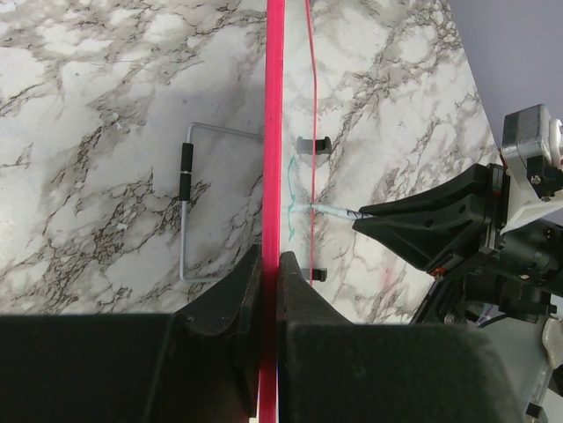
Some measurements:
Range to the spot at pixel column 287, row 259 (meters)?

Approximately 0.127 m.

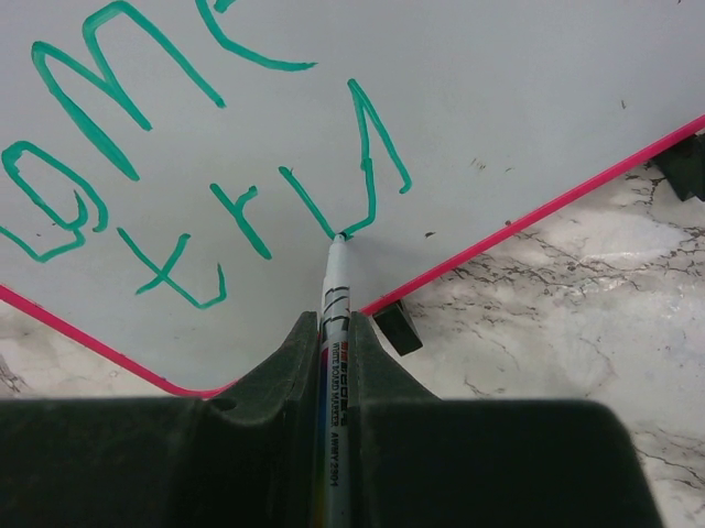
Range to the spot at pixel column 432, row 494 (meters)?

Approximately 0.032 m.

